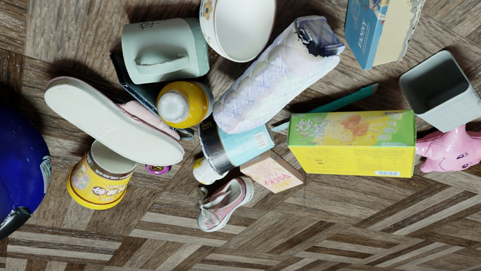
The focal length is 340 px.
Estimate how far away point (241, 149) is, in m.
0.594
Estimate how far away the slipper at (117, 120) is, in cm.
61.2
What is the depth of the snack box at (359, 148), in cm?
64.7
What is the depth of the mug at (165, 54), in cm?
46.7
